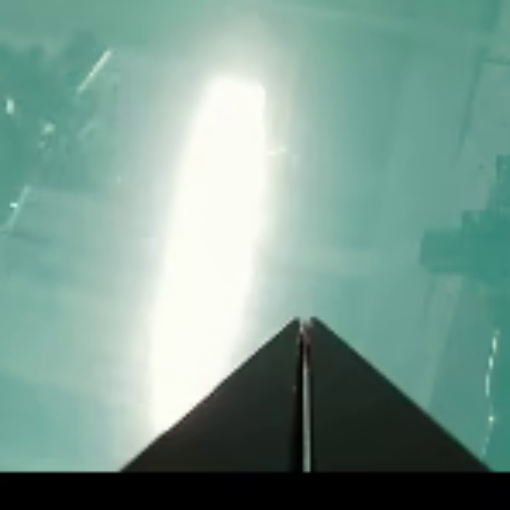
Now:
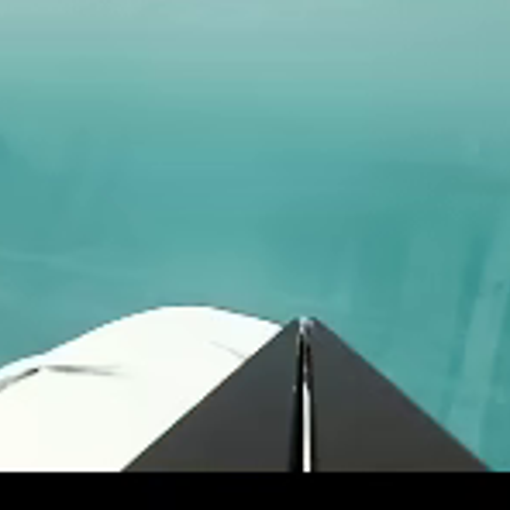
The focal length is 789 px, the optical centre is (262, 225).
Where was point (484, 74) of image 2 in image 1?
out of view
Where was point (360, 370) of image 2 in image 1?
on the gripper
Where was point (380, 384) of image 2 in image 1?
on the gripper
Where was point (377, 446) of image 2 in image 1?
on the gripper
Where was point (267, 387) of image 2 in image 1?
on the gripper
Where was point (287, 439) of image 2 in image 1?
on the gripper
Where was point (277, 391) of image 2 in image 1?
on the gripper
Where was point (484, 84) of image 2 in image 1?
out of view
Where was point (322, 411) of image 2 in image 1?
on the gripper
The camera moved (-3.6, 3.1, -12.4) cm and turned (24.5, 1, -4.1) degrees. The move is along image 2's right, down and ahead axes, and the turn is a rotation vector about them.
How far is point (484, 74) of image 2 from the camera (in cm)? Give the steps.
In image 1: out of view, so can't triangulate
Estimated depth ≈ 60.4 cm
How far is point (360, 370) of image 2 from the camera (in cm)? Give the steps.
In image 1: it moves with the camera, so can't triangulate
Estimated depth ≈ 14.0 cm
